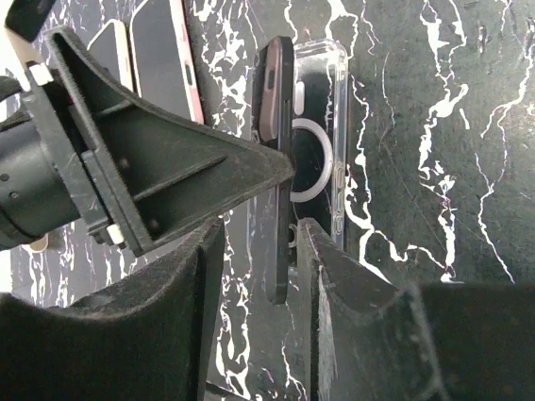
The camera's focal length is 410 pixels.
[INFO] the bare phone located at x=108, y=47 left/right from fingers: 17.5 cm to the left
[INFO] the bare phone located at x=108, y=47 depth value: 44.2 cm
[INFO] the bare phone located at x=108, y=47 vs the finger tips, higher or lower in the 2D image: higher
